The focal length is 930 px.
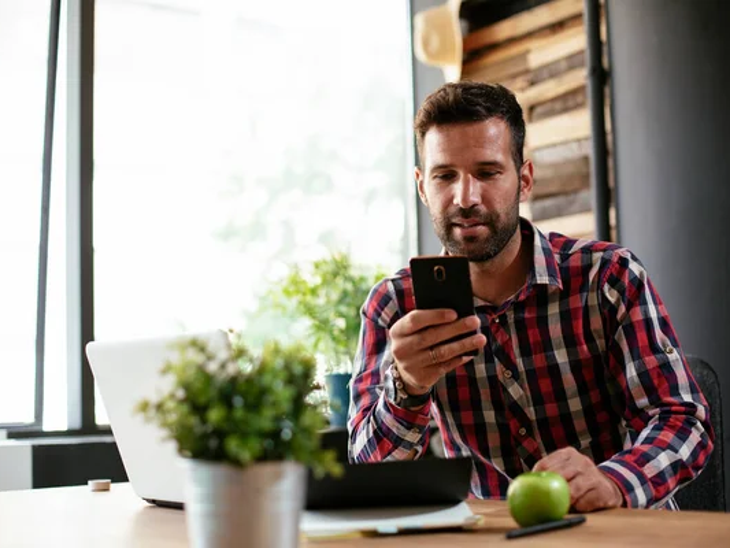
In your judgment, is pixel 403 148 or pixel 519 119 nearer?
pixel 519 119

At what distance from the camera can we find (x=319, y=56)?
427cm

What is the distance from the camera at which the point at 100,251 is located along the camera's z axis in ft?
11.5

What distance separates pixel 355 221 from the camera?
13.9ft

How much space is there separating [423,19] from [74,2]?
1385 millimetres

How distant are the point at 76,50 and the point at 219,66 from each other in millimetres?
704

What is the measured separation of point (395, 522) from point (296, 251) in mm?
2983

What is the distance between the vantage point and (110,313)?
3511 millimetres

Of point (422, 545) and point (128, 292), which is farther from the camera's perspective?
point (128, 292)

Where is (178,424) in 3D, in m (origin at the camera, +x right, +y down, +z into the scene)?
(-0.16, 0.13, 0.81)

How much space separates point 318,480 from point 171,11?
2.98m

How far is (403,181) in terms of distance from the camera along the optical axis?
14.2ft

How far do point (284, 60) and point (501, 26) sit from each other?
1000mm

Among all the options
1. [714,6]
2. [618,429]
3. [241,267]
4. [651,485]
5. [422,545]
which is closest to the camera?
[422,545]

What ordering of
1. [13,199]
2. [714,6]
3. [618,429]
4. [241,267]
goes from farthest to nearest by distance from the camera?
[241,267]
[13,199]
[714,6]
[618,429]

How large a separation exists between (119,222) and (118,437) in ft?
6.70

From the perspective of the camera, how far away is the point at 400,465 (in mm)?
1257

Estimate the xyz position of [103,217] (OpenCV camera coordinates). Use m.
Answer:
(-0.99, -0.22, 3.54)

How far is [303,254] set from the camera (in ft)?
13.6

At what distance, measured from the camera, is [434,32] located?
3879 mm

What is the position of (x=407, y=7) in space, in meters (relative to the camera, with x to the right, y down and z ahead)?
(0.20, -1.23, 4.29)

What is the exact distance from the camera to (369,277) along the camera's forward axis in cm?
370

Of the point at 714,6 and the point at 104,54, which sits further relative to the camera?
the point at 104,54
